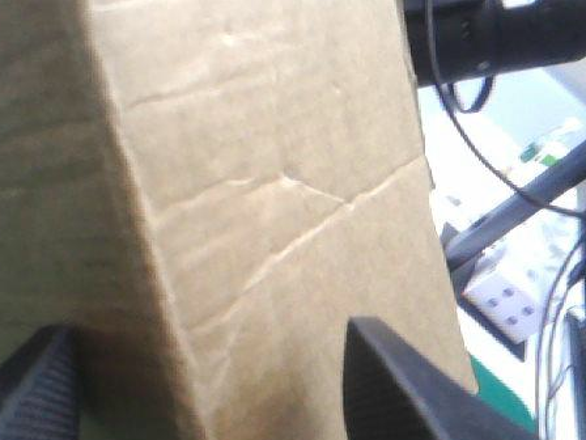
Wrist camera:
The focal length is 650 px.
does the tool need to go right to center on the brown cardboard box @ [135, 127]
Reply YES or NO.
NO
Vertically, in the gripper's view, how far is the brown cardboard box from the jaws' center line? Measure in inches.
Move 1.9 in up.
